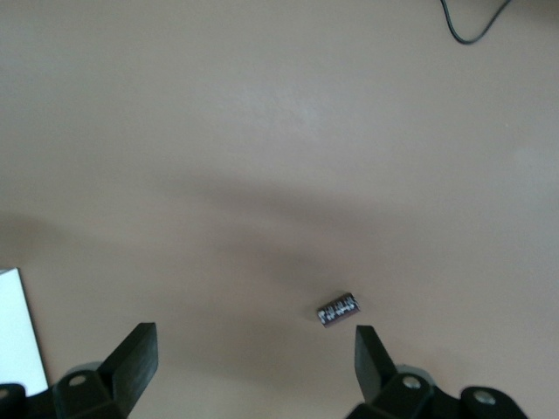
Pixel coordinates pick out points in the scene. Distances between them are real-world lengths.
the point at column 44, row 54 to the point at column 141, row 57 dist:
142 mm
distance from camera to the point at column 362, row 287:
530 mm
real distance the point at column 362, row 287 to the point at column 13, row 191:
562 mm
the point at column 537, row 89 distance from lens:
471 mm
